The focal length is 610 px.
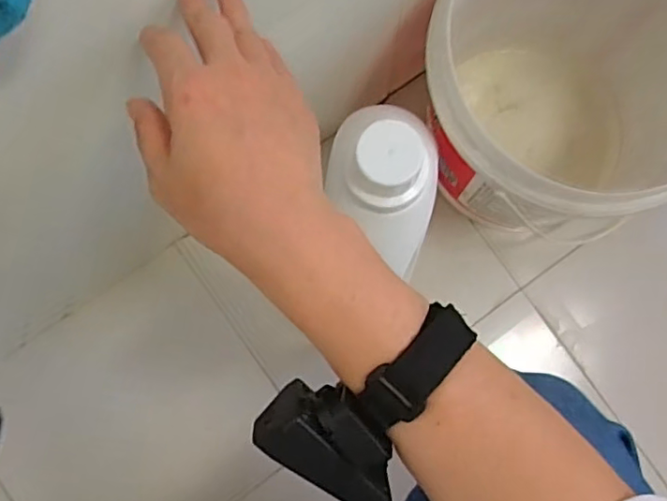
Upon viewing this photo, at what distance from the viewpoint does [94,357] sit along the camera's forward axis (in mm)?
707

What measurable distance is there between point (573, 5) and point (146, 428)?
661 mm

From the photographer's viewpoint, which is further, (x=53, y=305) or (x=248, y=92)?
(x=53, y=305)

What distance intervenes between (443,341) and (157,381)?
1.718 ft

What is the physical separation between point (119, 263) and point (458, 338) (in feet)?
1.730

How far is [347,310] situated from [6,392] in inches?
22.20

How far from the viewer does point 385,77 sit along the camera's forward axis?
654 mm

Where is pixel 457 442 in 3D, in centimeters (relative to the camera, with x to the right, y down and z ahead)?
(5.5, 8.5, 26.3)

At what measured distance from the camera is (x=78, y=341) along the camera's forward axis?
70.2 centimetres

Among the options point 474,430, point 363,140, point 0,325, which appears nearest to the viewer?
point 474,430

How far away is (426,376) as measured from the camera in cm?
26.2

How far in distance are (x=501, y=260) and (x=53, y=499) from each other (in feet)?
1.864

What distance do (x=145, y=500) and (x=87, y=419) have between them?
0.113m

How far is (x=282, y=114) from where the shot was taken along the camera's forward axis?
29.4 cm

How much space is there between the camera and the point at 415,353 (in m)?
0.263

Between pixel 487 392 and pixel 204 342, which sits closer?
pixel 487 392

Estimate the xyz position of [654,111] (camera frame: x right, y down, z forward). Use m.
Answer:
(0.337, -0.146, 0.618)

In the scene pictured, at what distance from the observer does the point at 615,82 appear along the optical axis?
0.645 metres

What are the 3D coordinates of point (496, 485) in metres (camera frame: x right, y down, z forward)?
(0.072, 0.103, 0.259)

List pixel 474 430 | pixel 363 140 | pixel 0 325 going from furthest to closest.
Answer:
pixel 0 325 > pixel 363 140 > pixel 474 430

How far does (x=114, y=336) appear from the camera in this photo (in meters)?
0.711

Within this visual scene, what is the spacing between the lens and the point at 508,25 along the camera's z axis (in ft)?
2.198

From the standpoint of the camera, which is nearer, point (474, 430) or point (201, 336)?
point (474, 430)
